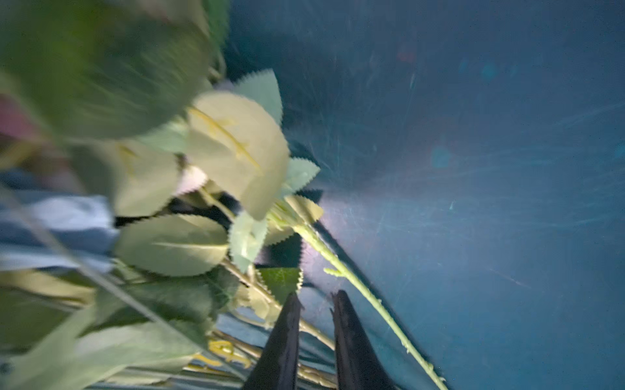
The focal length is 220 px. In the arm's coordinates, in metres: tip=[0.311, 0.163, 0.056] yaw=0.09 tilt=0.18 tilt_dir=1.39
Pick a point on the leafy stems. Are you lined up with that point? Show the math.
Leafy stems: pixel (314, 333)
Spot straight below the gripper: (310, 247)
Offset right in the picture ≈ 0.003 m
Offset up in the picture ≈ -0.066 m
Picture right, in the arm's axes = (cos(yaw), sin(yaw)) = (cos(0.09), sin(0.09)) = (0.996, 0.090)
Picture up, in the arm's axes = (-sin(yaw), cos(yaw)) = (-0.090, 0.996)
Move = offset right × picture right + offset up × picture up = 0.003 × (0.996, 0.090) + (-0.066) × (-0.090, 0.996) = (0.009, -0.065) m
Goal = tip + move = (0.311, 0.163) + (0.009, -0.065) = (0.320, 0.098) m
Distance to move = √(0.009² + (-0.065)²) = 0.066 m
Lined up (within 0.02 m)? 0.066 ≥ 0.02, so no
